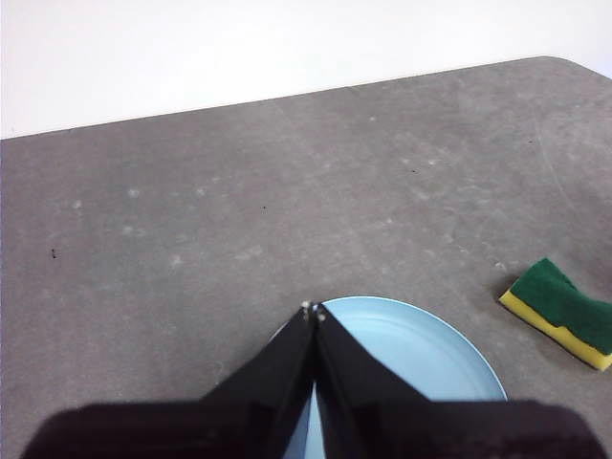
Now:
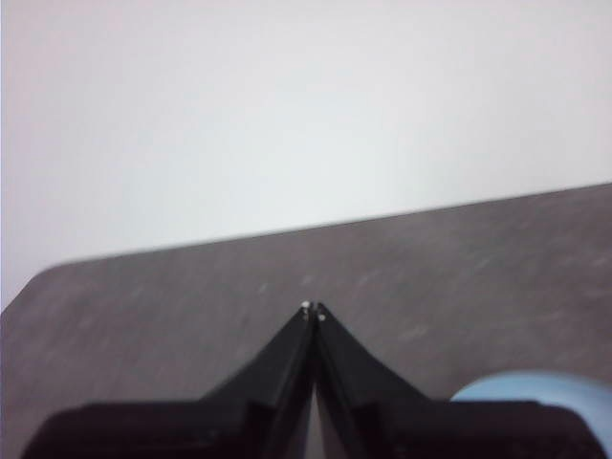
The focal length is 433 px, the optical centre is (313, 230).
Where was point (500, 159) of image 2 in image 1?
[356, 42]
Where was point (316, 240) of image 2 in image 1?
[148, 136]
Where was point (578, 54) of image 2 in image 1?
out of view
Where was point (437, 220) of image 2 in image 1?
[288, 112]
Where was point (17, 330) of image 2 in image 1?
out of view
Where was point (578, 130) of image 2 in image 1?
[434, 13]
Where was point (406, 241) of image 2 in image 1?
[253, 139]
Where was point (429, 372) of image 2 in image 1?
[261, 298]
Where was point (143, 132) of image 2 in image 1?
out of view
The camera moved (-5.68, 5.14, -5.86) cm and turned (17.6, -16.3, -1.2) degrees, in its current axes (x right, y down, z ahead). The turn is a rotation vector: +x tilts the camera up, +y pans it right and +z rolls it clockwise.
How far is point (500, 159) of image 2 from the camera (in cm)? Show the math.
Same point in image 1: (356, 42)
Lens distortion: small
With the camera's turn undone = (356, 42) rotated by (-17.6, 16.3, 1.2) degrees = (482, 181)
Disparity in y = 181 - 159 = 22 px
Pixels from centre = 181 - 230 = -49 px
Depth = (focal length * move down - pixels from centre * move ahead) / disparity = (433 * 5.14 - (-49) * (-5.86)) / 22 = (2225.62 - 287.14) / 22 = 1938.48 / 22 = 88.1 cm
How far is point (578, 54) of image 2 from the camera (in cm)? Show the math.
Same point in image 1: out of view, so can't triangulate
Estimated depth ≈ 81.7 cm
